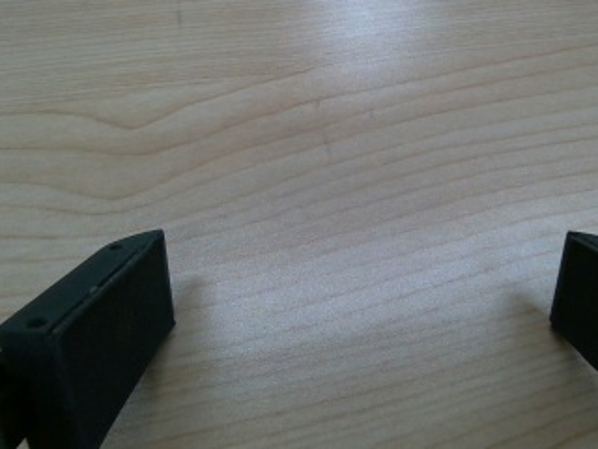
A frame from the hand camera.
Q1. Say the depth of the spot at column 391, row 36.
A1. 13.9 centimeters

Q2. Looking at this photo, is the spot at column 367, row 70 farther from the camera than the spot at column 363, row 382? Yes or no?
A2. Yes

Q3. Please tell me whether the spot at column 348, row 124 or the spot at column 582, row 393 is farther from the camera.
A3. The spot at column 348, row 124

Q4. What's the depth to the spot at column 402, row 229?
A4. 10.6 centimeters

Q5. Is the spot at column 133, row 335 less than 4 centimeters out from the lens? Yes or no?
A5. No

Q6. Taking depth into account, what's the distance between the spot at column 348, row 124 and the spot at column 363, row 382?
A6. 7.3 centimeters

